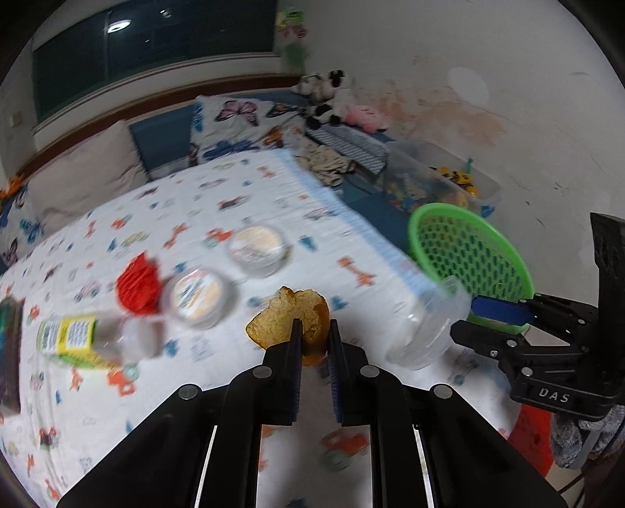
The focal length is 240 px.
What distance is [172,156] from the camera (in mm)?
941

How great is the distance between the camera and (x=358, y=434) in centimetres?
16.6

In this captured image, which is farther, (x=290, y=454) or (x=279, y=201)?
(x=279, y=201)

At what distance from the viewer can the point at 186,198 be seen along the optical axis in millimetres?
376

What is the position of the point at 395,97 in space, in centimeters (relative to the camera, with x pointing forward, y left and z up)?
(92.7, -41.5, 83.3)

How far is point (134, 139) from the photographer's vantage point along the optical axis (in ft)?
2.53

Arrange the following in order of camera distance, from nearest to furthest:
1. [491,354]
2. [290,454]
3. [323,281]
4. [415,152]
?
1. [491,354]
2. [290,454]
3. [323,281]
4. [415,152]

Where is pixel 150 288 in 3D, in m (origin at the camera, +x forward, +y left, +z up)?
(0.199, 0.159, -0.023)

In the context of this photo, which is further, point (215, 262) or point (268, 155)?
point (268, 155)

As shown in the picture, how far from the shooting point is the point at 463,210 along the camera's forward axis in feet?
1.32

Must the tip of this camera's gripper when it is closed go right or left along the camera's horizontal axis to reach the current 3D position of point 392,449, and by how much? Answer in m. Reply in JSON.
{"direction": "right", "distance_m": 0.019}

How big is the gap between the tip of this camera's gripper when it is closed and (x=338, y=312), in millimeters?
123

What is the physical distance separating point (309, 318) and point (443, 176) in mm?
749

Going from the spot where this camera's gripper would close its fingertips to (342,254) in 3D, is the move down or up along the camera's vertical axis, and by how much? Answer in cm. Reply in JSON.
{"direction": "up", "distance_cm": 4.9}

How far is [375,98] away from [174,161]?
42.49 inches

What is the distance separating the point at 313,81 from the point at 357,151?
0.55 meters

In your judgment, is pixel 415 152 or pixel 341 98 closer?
pixel 415 152

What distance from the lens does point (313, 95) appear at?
3.715ft

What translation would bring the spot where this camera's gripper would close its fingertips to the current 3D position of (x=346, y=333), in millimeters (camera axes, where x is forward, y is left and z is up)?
(103, -35, -34)

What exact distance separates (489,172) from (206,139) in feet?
4.06

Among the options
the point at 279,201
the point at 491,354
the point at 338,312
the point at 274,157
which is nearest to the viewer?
the point at 491,354

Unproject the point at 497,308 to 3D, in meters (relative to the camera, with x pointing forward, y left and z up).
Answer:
(0.159, -0.159, -0.037)

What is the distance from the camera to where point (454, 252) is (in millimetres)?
459

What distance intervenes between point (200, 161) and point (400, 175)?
2.854 ft

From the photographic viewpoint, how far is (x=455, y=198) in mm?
662

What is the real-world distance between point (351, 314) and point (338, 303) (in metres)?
0.02

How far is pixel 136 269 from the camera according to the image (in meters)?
0.20
